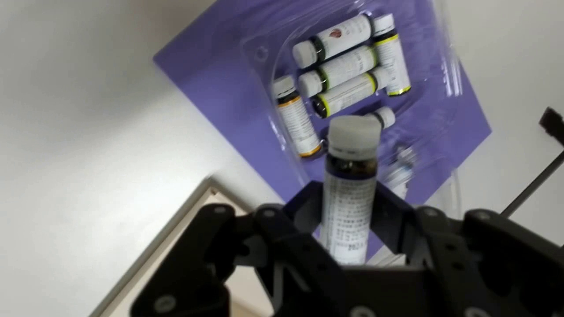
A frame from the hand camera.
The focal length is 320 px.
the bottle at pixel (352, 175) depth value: 144 millimeters
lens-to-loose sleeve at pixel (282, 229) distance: can't see any loose sleeve
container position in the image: (450, 75)
